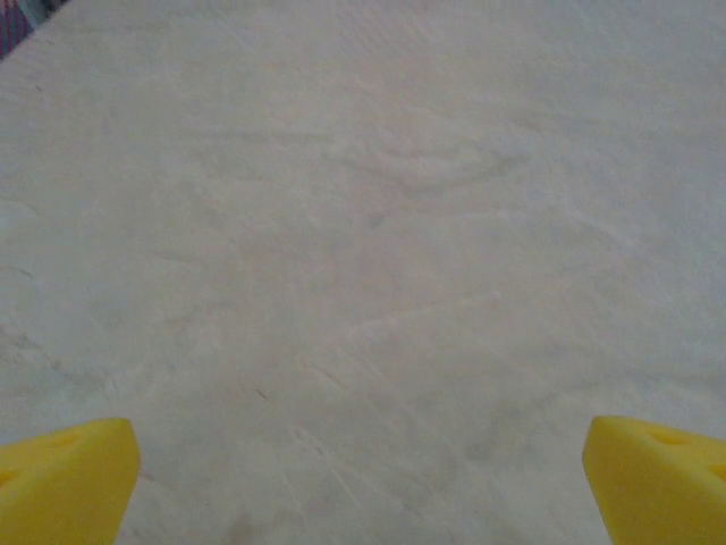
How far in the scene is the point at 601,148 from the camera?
22.3cm

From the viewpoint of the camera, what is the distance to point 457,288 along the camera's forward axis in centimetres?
17.5

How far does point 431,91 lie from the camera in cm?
25.7

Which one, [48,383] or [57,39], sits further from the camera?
[57,39]

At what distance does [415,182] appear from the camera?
211 mm

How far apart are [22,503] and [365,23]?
1.072 feet

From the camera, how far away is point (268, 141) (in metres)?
0.233

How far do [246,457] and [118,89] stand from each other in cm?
24.0

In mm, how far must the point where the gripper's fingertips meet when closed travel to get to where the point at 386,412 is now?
55

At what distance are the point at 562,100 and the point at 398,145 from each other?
0.333ft

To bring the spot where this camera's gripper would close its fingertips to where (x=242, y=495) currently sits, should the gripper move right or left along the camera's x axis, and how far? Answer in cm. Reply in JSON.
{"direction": "left", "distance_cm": 3.5}

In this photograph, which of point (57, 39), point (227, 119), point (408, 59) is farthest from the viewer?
point (57, 39)

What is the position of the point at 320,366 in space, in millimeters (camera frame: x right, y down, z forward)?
(-13, 32, 157)

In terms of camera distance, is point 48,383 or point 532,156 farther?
point 532,156

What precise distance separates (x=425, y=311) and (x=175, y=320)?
9.5 cm

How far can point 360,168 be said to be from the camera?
21.8 centimetres

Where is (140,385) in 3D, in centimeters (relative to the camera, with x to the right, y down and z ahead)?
(-7.5, 3.9, 15.4)

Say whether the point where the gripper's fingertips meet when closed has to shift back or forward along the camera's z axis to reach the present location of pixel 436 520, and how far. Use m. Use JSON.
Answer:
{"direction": "forward", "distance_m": 0.035}

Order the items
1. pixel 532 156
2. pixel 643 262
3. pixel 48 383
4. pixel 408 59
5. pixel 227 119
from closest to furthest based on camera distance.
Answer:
pixel 48 383, pixel 643 262, pixel 532 156, pixel 227 119, pixel 408 59

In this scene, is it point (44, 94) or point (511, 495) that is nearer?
point (511, 495)

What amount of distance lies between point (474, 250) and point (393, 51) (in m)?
0.168

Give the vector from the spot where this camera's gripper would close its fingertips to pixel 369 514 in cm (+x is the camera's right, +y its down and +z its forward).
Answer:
(0.3, 3.5, 3.6)

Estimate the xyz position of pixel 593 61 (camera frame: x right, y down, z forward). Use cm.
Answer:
(14.6, -13.1, 27.2)

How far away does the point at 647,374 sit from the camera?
152 millimetres

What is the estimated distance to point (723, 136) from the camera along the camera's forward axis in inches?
8.89

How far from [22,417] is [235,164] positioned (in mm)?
138

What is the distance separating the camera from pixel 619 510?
3.30 inches
